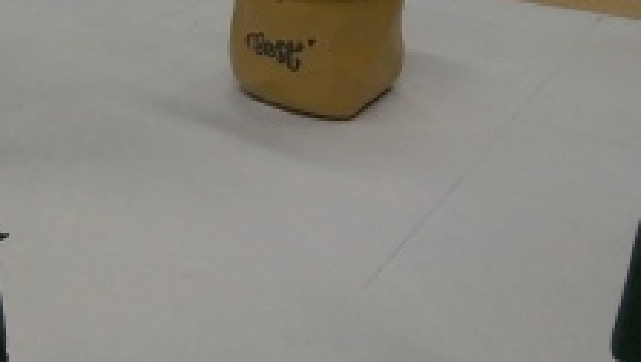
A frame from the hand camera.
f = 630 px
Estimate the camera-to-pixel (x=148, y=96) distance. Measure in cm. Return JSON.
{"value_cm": 32.2}

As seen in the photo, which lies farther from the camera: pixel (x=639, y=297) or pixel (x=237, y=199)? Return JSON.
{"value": "pixel (x=237, y=199)"}

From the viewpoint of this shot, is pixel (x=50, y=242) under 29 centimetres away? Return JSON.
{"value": true}

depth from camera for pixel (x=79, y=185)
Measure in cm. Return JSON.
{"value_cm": 25.5}

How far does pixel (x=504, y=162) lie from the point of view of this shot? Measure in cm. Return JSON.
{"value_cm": 26.8}

